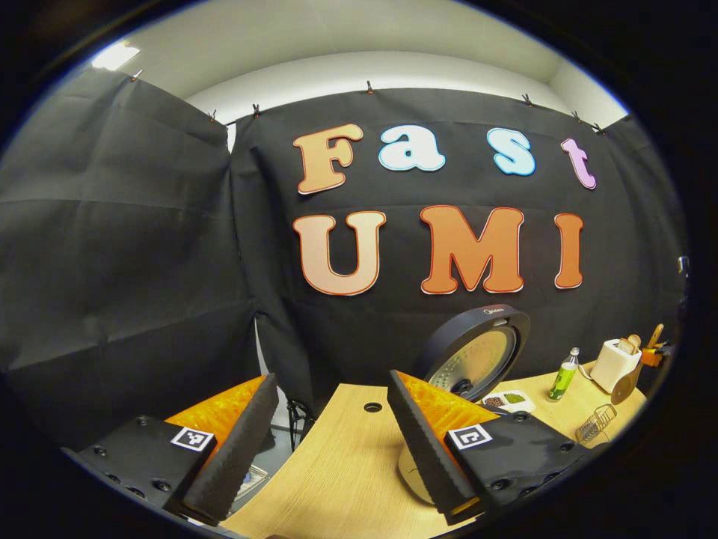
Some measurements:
Q: Tell me if the spot at pixel (375, 105) is nearer to the camera than 500 millimeters.
A: no
Q: What's the depth of the spot at pixel (437, 266) in this frame? Use mm. Tell me briefly.
A: Close to 740 millimeters.
Q: So how far away from us is the spot at pixel (334, 378) in this picture? Use mm. Tell me briefly.
A: About 956 millimeters.
Q: does the spot at pixel (365, 225) exceed 330 millimeters in distance from the camera
A: yes
Q: Give me the range from the camera to the spot at pixel (269, 255). Use mm. Tell me briefly.
A: It's about 921 millimeters away.
Q: Which is nearest the camera out of the spot at pixel (453, 201) and the spot at pixel (496, 336)? Tell me briefly.
A: Closer: the spot at pixel (496, 336)
Q: Between the spot at pixel (453, 201) and the spot at pixel (269, 255), how far is it? Use mm. Tell me briefly.
A: 734 millimeters
